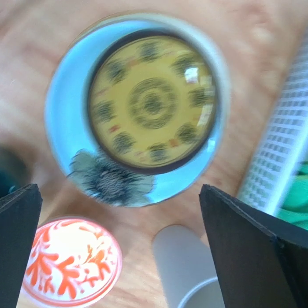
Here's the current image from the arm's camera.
For alignment with the yellow plate at (151,103), is a left correction of the hand required?
[A] No [B] Yes
=> [A] No
From the wrist camera view, is the teal plate at (65,113) on the gripper's left side?
[A] Yes [B] No
=> [A] Yes
Given the gripper's current pointing direction, how far ahead of the fingertips is the teal plate at (65,113)?
[A] 0.024 m [B] 0.043 m [C] 0.137 m [D] 0.077 m
=> [C] 0.137 m
